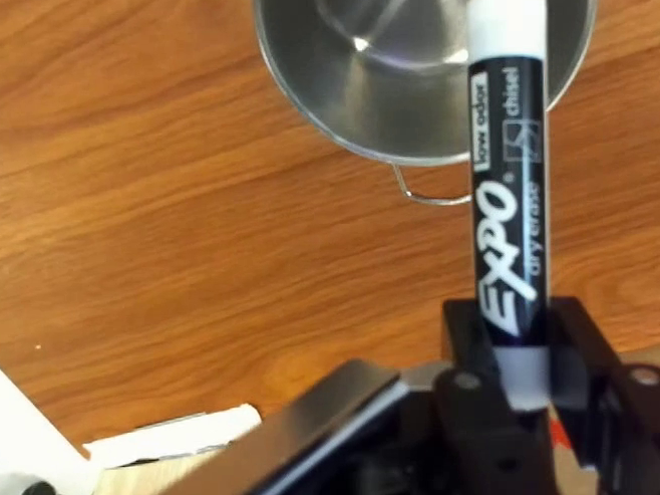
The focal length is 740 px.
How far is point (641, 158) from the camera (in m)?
0.32
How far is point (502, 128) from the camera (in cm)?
15.7
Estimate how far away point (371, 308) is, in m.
0.38
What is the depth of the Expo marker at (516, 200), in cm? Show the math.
True size ≈ 1.6 cm
Endpoints: (472, 200), (547, 200)
Apparent size = 547 - 472 = 75 px
Distance from the camera = focal length * true size / apparent size = 740 * 1.6 / 75 = 15.8 cm
